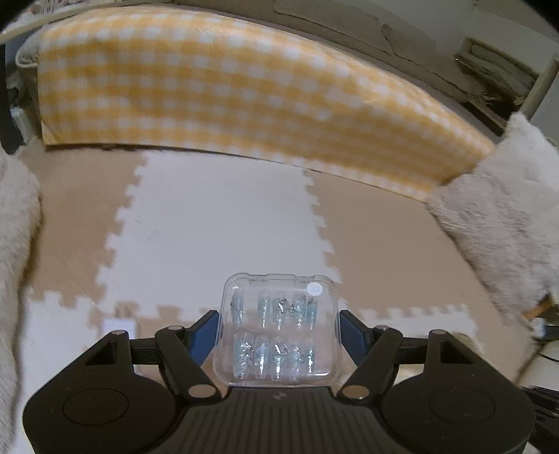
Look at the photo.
Operator: Distance from camera to the surface at [433, 283] minus distance to the surface at [112, 235]: what is it? Measure in centimeters. A rough figure will do. Answer in JSON.
Robot: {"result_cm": 12}
Operator: So which is further, the white-and-tan foam floor mat located at [210, 217] or the surface at [248, 135]? Answer in JSON.
Robot: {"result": "surface at [248, 135]"}
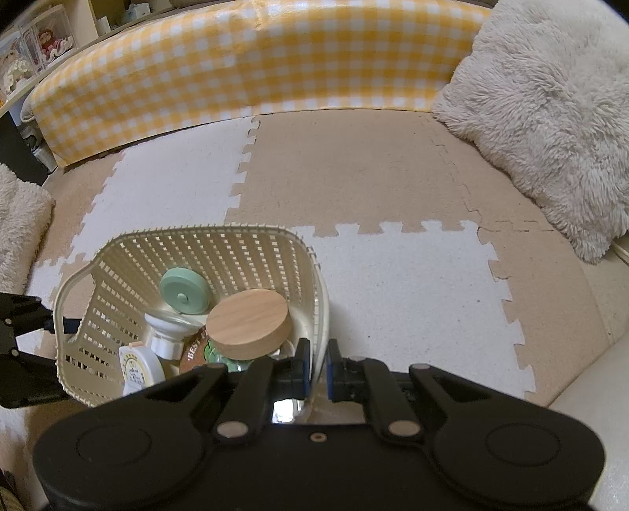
Operator: Distance from camera to the surface at [389, 326] minus distance to the wooden lid located at [249, 324]: what is it? Measure in centimeters. A rough figure will do. Answer in JSON.
Robot: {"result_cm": 4}
Operator: So which is further, the surface at [341, 124] or the surface at [125, 389]? Answer in JSON.
Robot: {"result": "surface at [341, 124]"}
